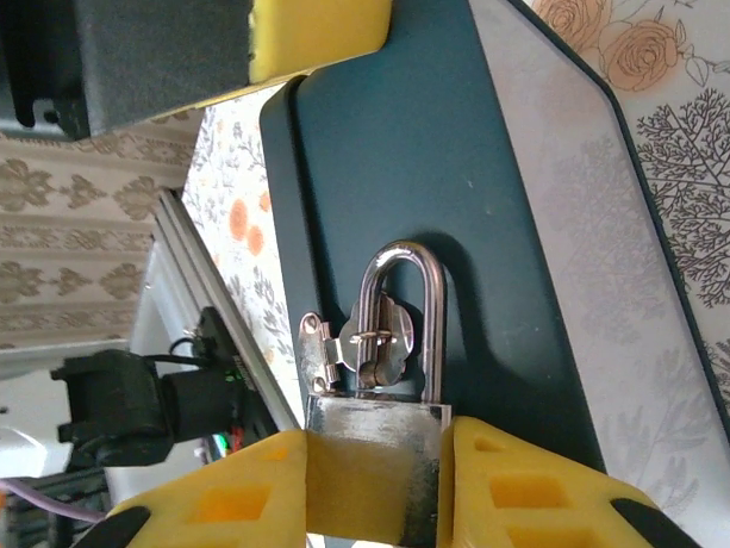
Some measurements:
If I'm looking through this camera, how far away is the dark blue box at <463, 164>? Around 9.6 cm.
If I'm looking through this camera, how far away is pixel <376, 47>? Around 10.9 cm.
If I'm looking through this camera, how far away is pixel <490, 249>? Around 9.2 cm.
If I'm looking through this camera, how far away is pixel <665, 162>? Around 17.6 cm.
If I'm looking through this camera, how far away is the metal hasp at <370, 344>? Around 10.3 cm.
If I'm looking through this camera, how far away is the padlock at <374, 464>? Around 8.4 cm.
